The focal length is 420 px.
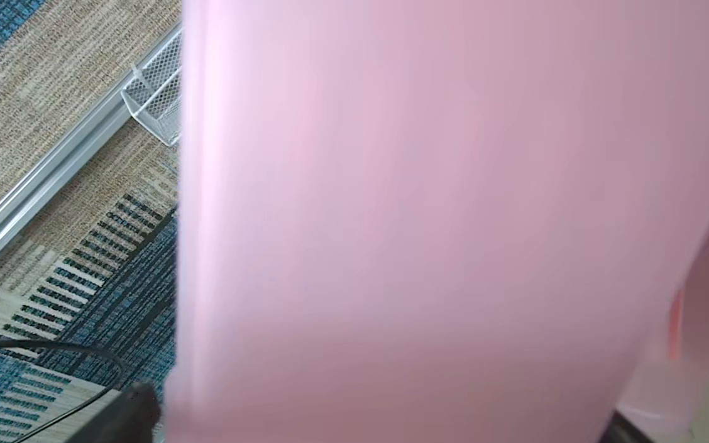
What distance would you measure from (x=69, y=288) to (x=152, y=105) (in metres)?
0.265

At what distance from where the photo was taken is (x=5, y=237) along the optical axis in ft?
1.582

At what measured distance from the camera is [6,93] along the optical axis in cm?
43.7

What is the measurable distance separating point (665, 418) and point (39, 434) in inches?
30.07

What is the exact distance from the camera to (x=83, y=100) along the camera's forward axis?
47.5 cm

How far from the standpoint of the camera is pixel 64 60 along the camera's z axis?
0.449m

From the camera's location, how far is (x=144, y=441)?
0.097 metres

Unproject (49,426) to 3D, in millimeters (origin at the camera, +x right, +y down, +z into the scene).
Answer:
(-441, 274, 650)

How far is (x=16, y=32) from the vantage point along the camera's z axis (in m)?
0.417

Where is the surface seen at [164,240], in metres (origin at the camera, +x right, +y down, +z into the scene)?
(-0.270, 0.022, 0.611)

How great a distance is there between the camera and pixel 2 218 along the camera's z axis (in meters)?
0.475

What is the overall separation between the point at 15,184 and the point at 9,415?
1.058 ft

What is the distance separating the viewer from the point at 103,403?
678 millimetres

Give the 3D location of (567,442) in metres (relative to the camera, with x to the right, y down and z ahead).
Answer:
(0.039, 0.037, 0.082)

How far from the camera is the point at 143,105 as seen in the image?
47.4cm

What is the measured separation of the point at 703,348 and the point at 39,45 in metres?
0.600
